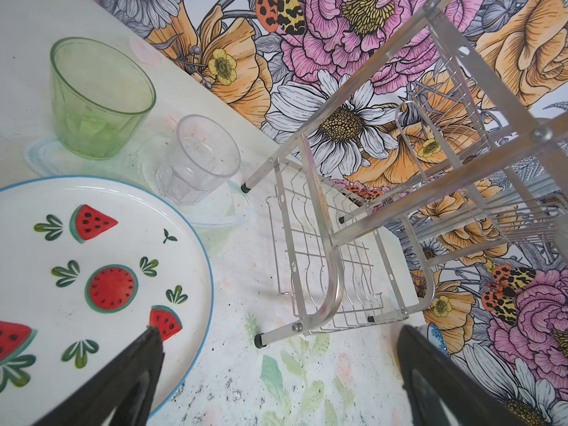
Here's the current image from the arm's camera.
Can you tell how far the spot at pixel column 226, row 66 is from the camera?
approx. 47.3cm
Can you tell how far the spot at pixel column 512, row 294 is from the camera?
approx. 68.1cm
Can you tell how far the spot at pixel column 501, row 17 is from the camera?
approx. 41.6cm
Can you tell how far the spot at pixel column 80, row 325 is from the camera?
approx. 19.3cm
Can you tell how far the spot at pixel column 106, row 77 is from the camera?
approx. 24.9cm
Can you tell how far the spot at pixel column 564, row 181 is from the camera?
approx. 14.6cm
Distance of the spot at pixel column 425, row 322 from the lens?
approx. 75.0cm
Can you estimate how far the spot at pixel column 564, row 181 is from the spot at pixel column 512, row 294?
approx. 74.5cm
